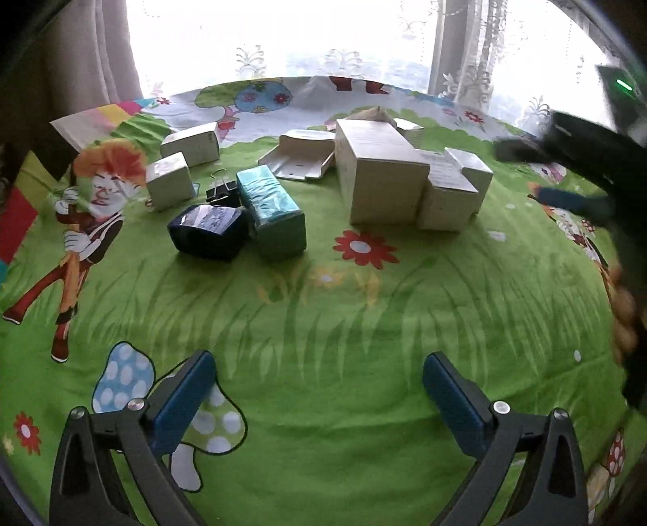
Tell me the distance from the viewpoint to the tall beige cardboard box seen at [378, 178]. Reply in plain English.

The camera sees the tall beige cardboard box seen at [378, 178] at a depth of 14.7 centimetres.

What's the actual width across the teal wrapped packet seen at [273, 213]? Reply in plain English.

From the image, the width of the teal wrapped packet seen at [273, 213] is estimated at 2.8 centimetres.

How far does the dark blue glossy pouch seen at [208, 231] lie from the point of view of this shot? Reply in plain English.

In this image, the depth of the dark blue glossy pouch seen at [208, 231] is roughly 13.7 centimetres.

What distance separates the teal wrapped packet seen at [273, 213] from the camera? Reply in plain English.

The distance from the camera to the teal wrapped packet seen at [273, 213] is 13.5 centimetres.

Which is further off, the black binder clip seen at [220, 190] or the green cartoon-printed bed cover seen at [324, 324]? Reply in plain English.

Of the black binder clip seen at [220, 190] and the green cartoon-printed bed cover seen at [324, 324], the more distant from the viewpoint is the black binder clip.

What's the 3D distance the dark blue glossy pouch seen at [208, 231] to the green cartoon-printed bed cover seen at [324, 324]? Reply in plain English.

The distance separating the dark blue glossy pouch seen at [208, 231] and the green cartoon-printed bed cover seen at [324, 324] is roughly 8.7 centimetres.

